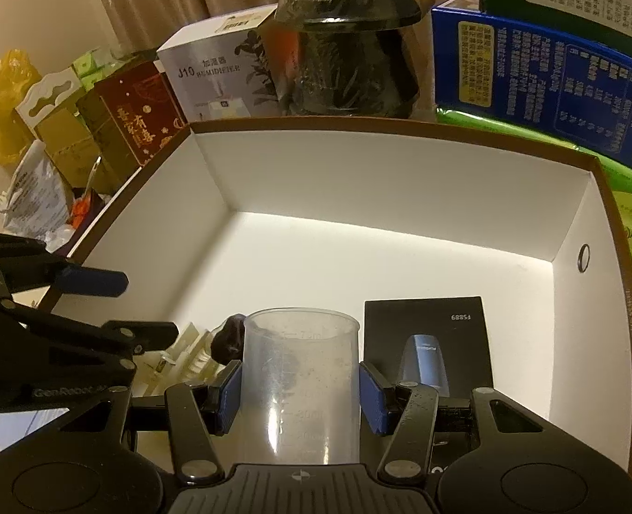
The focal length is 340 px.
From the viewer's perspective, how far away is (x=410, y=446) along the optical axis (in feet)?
0.21

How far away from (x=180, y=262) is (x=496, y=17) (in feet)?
1.12

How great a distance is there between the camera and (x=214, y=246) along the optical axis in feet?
1.13

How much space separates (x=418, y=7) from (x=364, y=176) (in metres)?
0.16

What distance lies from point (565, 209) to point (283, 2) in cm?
27.4

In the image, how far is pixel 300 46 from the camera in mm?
285

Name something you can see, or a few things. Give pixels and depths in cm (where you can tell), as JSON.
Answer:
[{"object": "big white-lined brown box", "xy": [394, 173], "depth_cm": 26.0}, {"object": "red gift box", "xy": [133, 117], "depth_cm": 38.9}, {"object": "clear plastic measuring cup", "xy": [298, 382]}, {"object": "dark velvet scrunchie", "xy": [229, 335], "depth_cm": 23.4}, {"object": "blue carton", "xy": [547, 85], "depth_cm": 19.8}, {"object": "black product box", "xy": [426, 321], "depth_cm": 20.5}]

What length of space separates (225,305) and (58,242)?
0.84 m

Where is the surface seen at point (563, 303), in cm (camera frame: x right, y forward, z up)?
(19.2, 21.7, -3.1)

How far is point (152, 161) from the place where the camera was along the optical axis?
0.859 ft

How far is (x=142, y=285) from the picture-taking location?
267mm

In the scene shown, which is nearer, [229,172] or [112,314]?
[112,314]

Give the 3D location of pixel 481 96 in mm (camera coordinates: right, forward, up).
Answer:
(137, 242, 134)

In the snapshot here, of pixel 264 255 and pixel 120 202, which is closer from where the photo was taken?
pixel 120 202

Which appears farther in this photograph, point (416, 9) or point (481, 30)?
point (416, 9)

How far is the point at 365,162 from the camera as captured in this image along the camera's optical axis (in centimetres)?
26.1

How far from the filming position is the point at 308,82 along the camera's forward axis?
29.2 cm

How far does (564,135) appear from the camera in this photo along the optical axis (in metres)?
0.22
